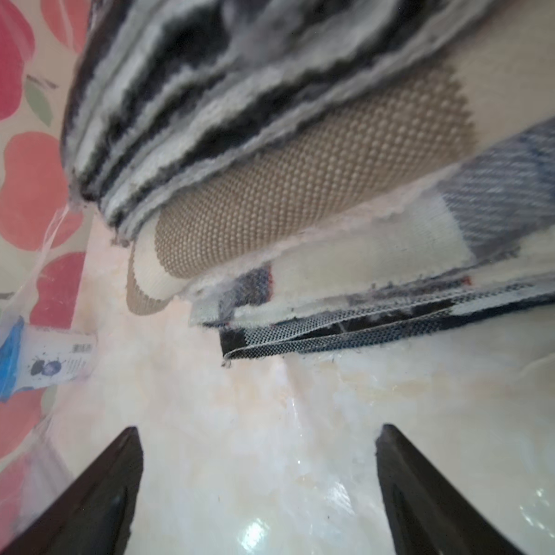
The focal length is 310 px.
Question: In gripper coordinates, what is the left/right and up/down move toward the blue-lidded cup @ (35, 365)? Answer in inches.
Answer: left by 11, down by 7

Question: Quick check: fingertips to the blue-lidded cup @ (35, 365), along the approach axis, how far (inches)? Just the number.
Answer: 9

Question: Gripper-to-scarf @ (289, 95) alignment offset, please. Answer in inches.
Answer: right by 0, up by 4

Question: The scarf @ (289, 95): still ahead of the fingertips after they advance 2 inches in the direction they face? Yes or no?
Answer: No.

